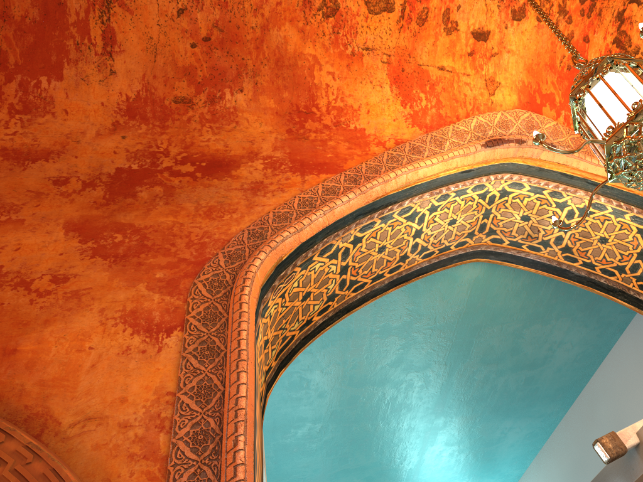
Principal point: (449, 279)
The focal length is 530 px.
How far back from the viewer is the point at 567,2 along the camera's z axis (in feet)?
13.7

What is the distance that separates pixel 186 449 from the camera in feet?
6.78

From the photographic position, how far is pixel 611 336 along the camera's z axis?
6.61 meters

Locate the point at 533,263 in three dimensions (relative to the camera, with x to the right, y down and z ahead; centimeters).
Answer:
(75, -14, 486)

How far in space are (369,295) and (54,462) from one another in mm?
2471

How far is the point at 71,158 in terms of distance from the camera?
3067mm

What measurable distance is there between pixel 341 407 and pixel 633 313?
360cm

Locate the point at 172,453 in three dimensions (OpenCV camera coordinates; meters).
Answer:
(-1.05, 0.67, 2.05)

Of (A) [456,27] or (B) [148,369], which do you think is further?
(A) [456,27]

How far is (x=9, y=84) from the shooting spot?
3161mm

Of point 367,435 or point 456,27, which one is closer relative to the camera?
point 456,27

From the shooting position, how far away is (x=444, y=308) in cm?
538

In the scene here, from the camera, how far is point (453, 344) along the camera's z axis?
19.3 ft

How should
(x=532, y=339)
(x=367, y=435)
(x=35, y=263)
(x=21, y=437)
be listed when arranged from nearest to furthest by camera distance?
(x=21, y=437) → (x=35, y=263) → (x=532, y=339) → (x=367, y=435)

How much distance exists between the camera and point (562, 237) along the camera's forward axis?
4.60m

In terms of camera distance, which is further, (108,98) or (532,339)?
(532,339)

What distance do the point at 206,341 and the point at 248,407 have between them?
424mm

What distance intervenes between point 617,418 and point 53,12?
22.0ft

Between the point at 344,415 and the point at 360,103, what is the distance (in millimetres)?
3966

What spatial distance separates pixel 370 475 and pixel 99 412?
6268 mm

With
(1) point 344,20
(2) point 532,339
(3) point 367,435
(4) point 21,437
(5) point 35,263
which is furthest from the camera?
(3) point 367,435

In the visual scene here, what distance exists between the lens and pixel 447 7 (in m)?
3.94

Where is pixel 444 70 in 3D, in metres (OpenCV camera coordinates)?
(-0.07, -1.58, 4.03)
